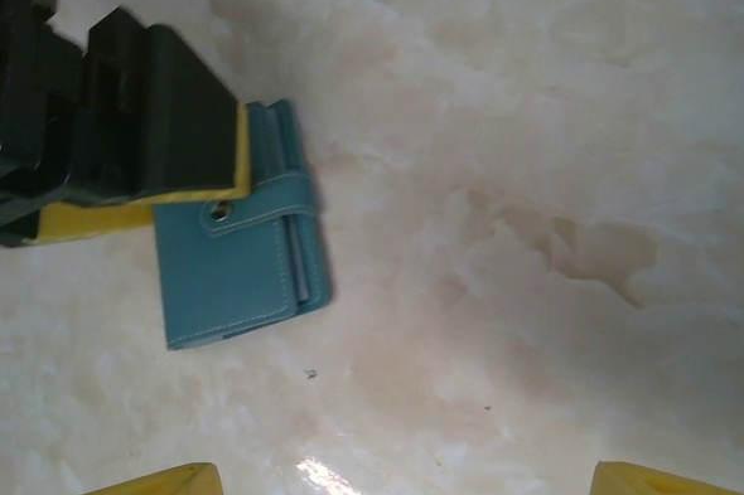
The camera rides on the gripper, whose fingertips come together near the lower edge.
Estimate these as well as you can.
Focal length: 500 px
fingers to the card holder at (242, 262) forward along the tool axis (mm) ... 135
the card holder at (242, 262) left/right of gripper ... left
